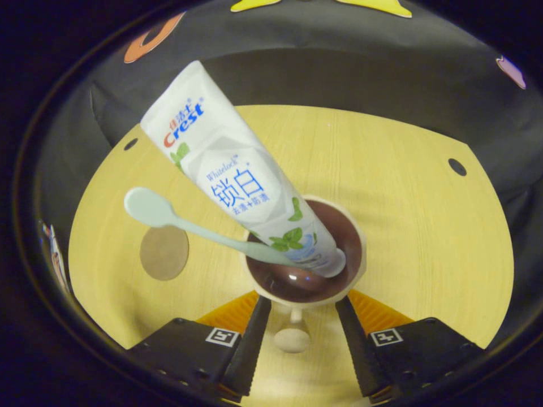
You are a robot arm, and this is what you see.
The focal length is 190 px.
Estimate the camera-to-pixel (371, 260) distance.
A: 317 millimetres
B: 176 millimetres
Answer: B
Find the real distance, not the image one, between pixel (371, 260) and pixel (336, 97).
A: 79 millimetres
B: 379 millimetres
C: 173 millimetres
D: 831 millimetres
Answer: B
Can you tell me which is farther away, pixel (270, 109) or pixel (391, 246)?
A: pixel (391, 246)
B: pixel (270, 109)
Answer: B
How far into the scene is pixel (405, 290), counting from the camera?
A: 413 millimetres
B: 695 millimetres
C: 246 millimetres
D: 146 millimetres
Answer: D
